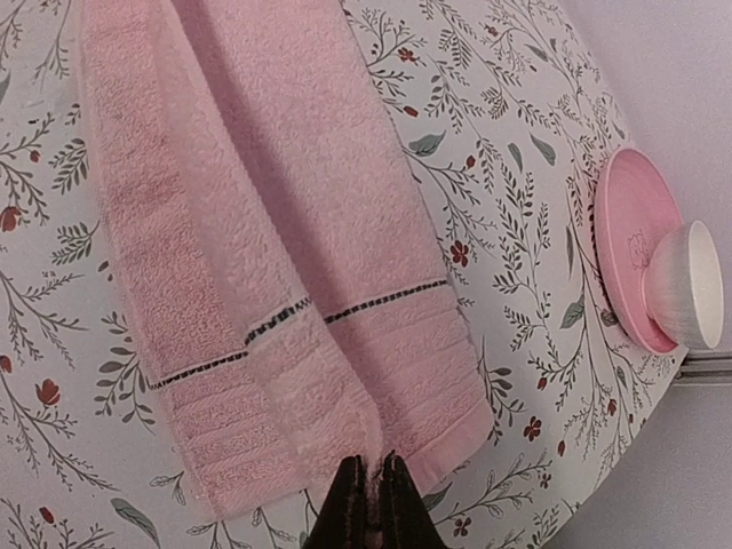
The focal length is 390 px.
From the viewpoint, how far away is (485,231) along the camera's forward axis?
23.4 centimetres

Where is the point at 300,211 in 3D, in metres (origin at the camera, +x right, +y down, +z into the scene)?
(-0.030, -0.027, 0.173)

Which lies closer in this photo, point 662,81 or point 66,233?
point 66,233

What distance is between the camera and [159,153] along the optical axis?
0.483 ft

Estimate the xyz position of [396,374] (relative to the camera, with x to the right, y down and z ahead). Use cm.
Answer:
(1.3, 4.7, 17.3)

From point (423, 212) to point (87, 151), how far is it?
174 millimetres

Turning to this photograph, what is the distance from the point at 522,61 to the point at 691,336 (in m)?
0.279

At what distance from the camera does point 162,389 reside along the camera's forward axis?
0.142 m

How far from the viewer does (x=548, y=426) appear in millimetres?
234

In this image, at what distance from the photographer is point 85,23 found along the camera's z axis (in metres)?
0.143

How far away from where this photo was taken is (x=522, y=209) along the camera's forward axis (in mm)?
252

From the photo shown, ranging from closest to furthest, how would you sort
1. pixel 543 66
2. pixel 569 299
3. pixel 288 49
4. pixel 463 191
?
pixel 288 49 → pixel 463 191 → pixel 569 299 → pixel 543 66

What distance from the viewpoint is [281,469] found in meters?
0.153

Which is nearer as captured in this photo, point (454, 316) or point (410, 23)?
point (454, 316)

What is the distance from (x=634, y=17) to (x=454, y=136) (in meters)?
0.336

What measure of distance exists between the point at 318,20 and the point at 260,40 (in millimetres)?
43

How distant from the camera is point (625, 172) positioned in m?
0.314
